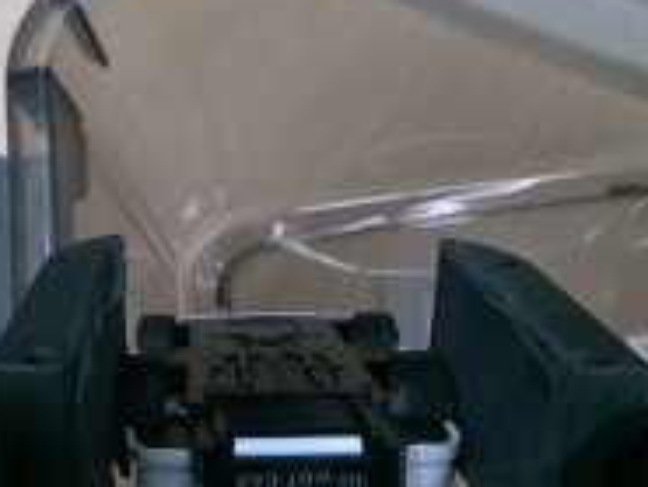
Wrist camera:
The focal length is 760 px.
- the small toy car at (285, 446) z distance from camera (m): 0.09
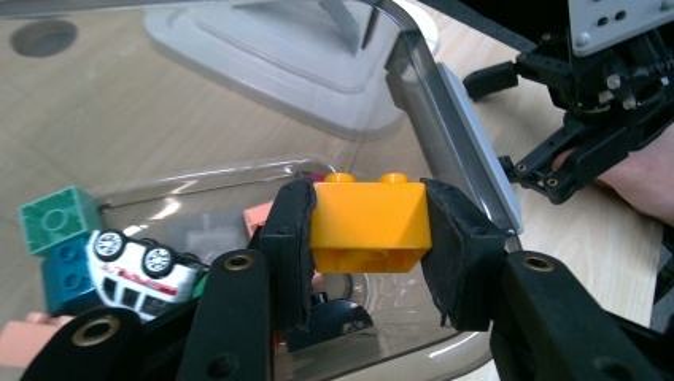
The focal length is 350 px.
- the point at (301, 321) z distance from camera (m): 0.08
